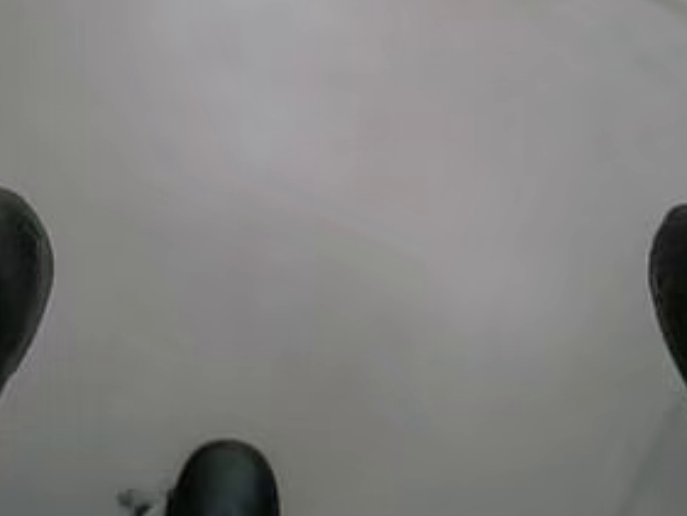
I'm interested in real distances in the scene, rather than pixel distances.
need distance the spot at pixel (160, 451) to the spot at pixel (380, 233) 201 mm
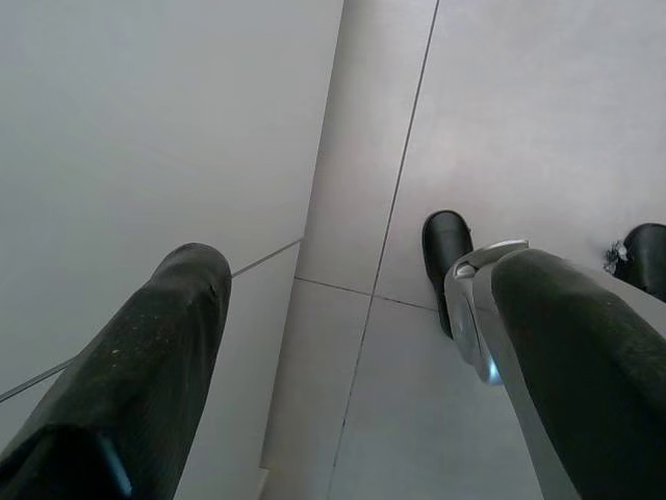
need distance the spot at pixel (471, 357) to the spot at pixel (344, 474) 461 mm
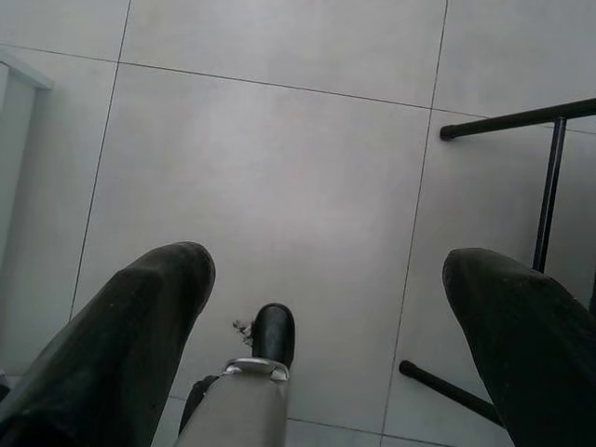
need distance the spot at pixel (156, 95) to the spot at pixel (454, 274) 670 mm
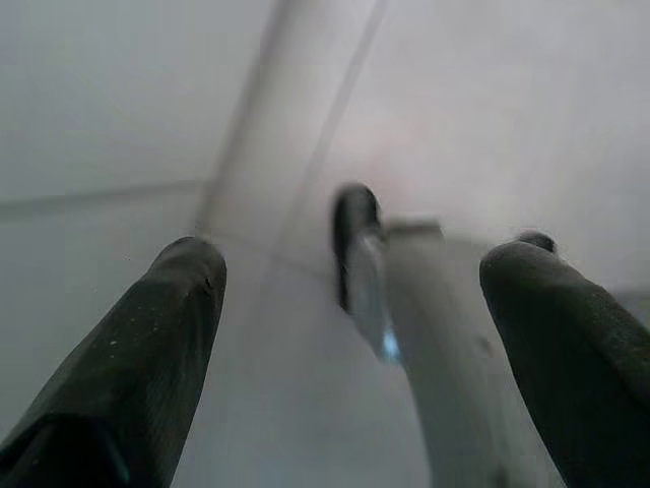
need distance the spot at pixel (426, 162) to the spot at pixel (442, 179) 35 mm
